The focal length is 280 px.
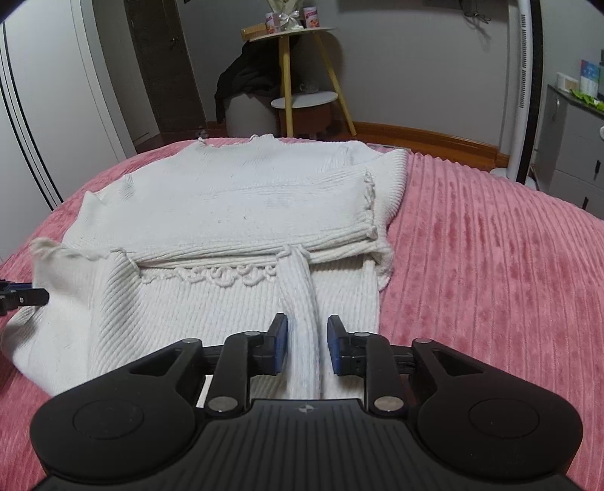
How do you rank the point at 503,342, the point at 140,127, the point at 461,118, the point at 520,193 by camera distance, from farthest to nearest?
1. the point at 140,127
2. the point at 461,118
3. the point at 520,193
4. the point at 503,342

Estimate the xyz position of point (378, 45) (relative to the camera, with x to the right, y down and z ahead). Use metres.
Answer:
(0.415, -1.173, 1.216)

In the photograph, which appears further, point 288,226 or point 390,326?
point 288,226

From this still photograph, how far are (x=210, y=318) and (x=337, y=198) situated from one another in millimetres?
133

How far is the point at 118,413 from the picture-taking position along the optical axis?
0.044 m

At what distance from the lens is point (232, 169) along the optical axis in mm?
313

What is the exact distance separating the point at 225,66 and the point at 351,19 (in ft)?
3.636

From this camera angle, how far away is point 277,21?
1.040 m

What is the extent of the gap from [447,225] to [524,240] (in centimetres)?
6.9

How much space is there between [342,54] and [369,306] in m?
1.723

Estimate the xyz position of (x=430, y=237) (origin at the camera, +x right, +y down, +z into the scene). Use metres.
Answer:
(0.096, -0.012, 0.198)

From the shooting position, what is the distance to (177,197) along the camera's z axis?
286 millimetres

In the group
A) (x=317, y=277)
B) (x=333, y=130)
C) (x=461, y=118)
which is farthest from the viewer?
(x=333, y=130)

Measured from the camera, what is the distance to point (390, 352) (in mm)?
83

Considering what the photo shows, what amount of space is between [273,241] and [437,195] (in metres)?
0.153

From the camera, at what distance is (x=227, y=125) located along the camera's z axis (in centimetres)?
166.8

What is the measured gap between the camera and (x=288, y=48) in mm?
1159

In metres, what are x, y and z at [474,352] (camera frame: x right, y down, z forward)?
(0.095, 0.055, 0.129)

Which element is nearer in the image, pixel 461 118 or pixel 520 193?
pixel 520 193

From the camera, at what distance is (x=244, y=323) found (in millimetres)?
149

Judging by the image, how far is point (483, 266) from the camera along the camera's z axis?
0.167 meters

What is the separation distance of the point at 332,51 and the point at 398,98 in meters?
0.501

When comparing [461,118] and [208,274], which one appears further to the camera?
[461,118]
